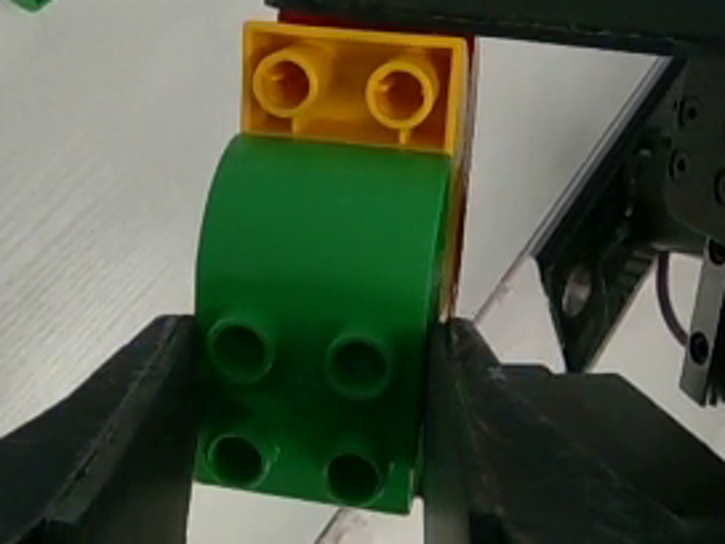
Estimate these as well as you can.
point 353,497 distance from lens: 14.2 cm
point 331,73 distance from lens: 14.5 cm
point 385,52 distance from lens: 14.2 cm
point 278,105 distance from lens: 14.6 cm
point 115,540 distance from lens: 9.5 cm
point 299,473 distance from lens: 14.2 cm
